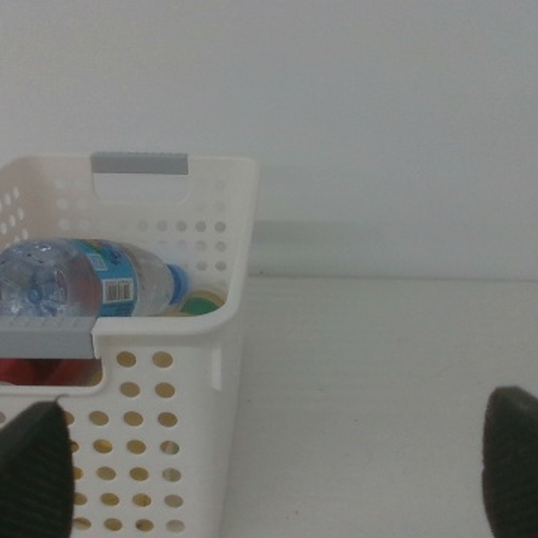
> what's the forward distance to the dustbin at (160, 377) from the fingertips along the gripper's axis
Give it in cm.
13.4 centimetres
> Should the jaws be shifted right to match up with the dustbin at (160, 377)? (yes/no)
No
